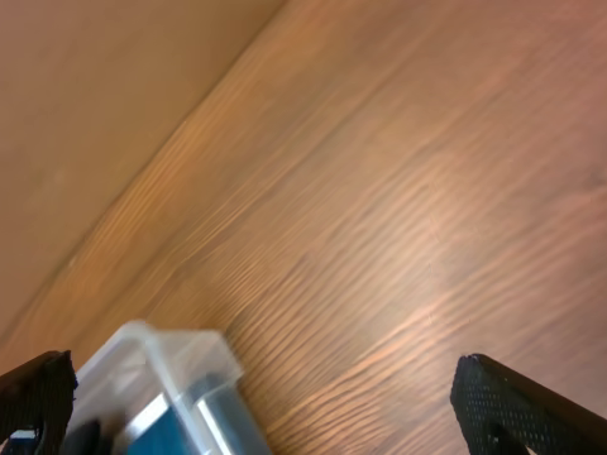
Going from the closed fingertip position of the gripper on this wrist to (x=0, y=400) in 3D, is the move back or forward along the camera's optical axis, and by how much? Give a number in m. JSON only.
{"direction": "back", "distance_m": 0.029}

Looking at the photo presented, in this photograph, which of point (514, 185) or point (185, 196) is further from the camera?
point (185, 196)

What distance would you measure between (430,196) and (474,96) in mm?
104

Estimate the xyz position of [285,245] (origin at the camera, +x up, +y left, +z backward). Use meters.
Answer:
(-0.021, 0.022, -0.470)

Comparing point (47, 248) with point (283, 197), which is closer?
point (283, 197)

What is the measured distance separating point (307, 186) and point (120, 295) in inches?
12.35

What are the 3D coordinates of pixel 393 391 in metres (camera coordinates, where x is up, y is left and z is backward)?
(-0.160, -0.087, -0.409)

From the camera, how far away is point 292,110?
48.4cm

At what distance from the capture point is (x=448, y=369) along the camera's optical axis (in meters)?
0.394

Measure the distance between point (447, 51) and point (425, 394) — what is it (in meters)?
0.337

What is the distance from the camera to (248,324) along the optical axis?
0.478 meters

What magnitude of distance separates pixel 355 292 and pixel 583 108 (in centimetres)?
26.0

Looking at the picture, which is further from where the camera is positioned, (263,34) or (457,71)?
(263,34)

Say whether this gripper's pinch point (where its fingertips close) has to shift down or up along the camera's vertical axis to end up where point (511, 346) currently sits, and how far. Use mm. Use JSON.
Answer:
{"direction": "down", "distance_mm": 70}

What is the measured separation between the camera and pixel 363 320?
1.403ft

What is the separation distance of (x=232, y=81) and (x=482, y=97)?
0.295 meters

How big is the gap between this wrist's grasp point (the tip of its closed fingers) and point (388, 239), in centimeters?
34.6

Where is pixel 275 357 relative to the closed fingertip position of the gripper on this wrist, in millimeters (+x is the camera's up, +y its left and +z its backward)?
(-111, 23, -365)

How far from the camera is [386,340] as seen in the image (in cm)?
41.7

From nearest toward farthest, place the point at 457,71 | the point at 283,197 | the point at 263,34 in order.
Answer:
the point at 457,71
the point at 283,197
the point at 263,34

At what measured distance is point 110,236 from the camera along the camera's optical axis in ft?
1.901

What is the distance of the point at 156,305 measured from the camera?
1.746ft

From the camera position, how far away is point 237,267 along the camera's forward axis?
1.610ft

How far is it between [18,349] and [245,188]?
1.623ft

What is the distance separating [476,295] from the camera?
39.2cm

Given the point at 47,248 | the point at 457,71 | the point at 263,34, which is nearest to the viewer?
the point at 457,71

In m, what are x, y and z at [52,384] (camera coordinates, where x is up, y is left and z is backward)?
(-0.034, 0.053, -0.082)
